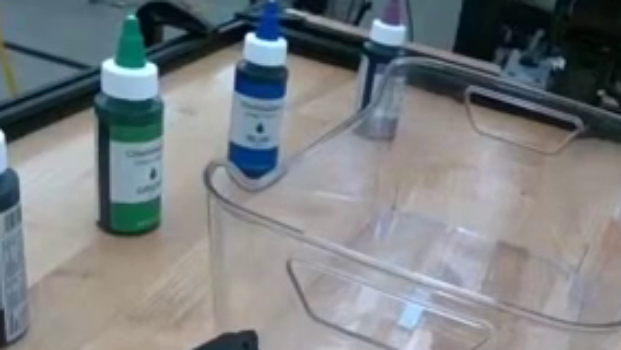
Of pixel <31, 22> and pixel <88, 125>, the camera is farther from pixel <31, 22>.
From where the picture was taken, pixel <25, 14> is about three hundred three centimetres away.
The distance between the lens and pixel <530, 202> is forty-four centimetres.
The distance separating pixel <499, 309> and pixel <25, 62> is roughly two hundred sixty-three centimetres.
Along the camera's viewing axis, pixel <18, 237> is thirty-one centimetres out.
Looking at pixel <25, 62> and pixel <499, 309>, what sits nearer the lens is pixel <499, 309>.
Measured in 3D, the distance from pixel <530, 202> to pixel <88, 125> is thirty-one centimetres.
